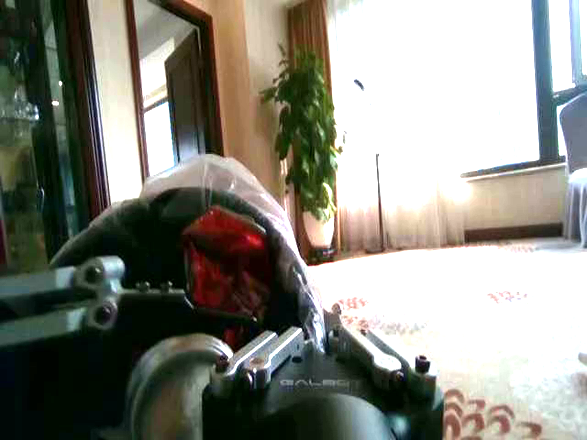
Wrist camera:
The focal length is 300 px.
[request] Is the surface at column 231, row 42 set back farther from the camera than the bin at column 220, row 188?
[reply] yes
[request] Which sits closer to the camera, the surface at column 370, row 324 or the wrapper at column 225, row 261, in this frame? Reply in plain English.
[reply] the wrapper at column 225, row 261
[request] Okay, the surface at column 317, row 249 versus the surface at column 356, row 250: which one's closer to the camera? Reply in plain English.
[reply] The nearer one is the surface at column 317, row 249.
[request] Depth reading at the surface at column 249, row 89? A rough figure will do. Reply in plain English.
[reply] Close to 2.9 m.
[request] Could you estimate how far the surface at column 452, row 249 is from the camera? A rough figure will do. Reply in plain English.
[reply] That's 2.8 m.
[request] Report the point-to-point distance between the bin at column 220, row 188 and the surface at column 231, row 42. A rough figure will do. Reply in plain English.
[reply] Just about 3.2 m.
